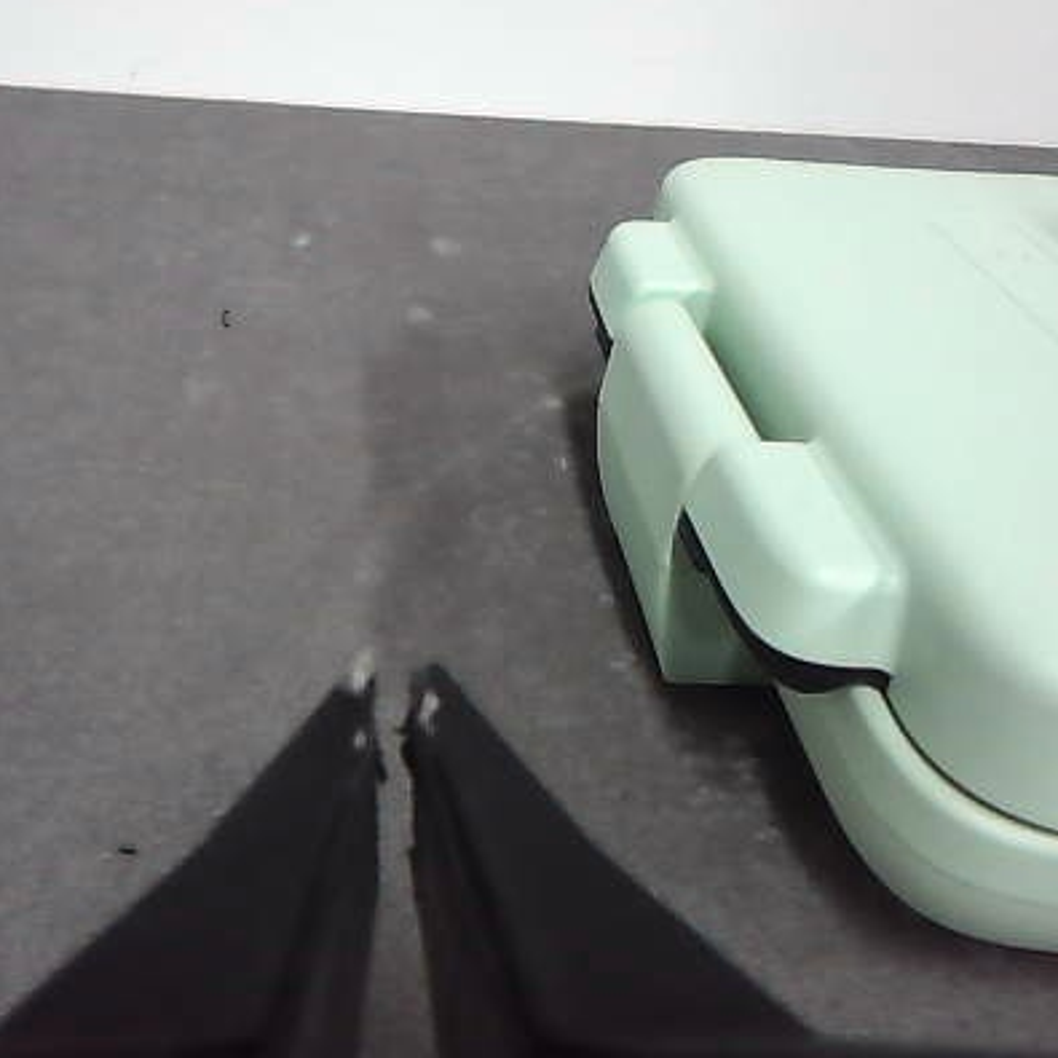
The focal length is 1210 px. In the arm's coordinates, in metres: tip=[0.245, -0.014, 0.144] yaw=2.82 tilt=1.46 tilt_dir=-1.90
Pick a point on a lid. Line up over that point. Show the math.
Lid: at (973, 507)
Spot straight below the gripper: below the picture
Offset right in the picture ≈ 0.112 m
Offset up in the picture ≈ 0.104 m
Picture right, in the arm's axes = (cos(yaw), sin(yaw)) = (cos(2.82), sin(2.82)) = (-0.949, 0.316)
Picture up, in the arm's axes = (-sin(yaw), cos(yaw)) = (-0.316, -0.949)
Move = offset right · picture right + offset up · picture up = 0.112 · (-0.949, 0.316) + 0.104 · (-0.316, -0.949) = (-0.139, -0.063) m
New position = tip + move = (0.245, -0.014) + (-0.139, -0.063) = (0.106, -0.077) m
Distance to move = √((-0.139)² + (-0.063)²) = 0.153 m
Already lined up (within 0.02 m)? 0.153 ≥ 0.02, so no
